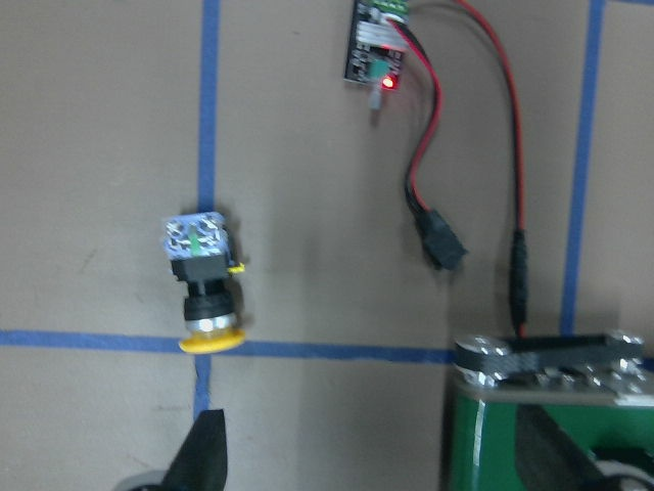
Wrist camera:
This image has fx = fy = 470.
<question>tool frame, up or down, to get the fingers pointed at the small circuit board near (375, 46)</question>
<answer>up</answer>
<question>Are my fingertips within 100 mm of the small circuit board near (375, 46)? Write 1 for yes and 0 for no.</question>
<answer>0</answer>
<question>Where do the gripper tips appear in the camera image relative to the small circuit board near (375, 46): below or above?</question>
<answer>below</answer>
